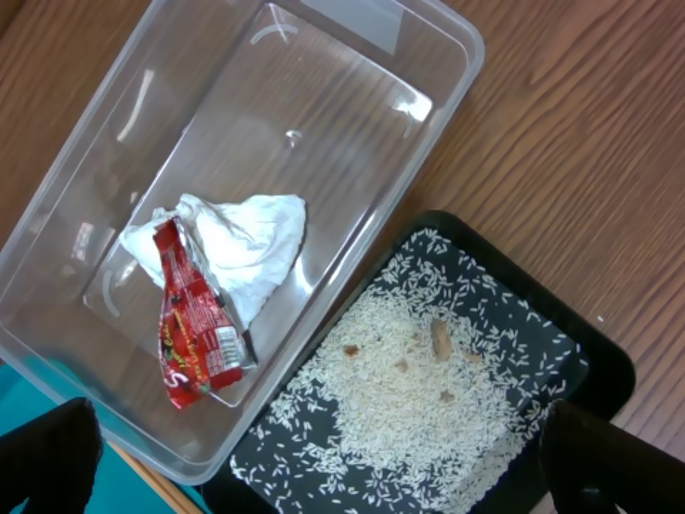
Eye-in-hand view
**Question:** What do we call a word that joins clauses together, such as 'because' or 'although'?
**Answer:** It is called a conjunction.

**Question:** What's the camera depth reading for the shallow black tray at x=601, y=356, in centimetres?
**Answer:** Roughly 33.6 centimeters.

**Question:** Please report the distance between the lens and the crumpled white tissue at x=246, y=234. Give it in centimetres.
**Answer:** Roughly 34.3 centimeters.

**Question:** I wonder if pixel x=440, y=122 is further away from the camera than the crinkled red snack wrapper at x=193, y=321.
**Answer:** No.

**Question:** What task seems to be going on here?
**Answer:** Sorting trash out of rice

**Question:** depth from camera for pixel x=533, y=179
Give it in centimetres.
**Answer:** Roughly 35.6 centimeters.

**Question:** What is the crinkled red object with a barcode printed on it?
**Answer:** A snack wrapper

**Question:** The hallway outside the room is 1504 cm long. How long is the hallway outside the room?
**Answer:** 1504 cm

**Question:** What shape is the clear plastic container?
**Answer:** It is rectangular with rounded corners.

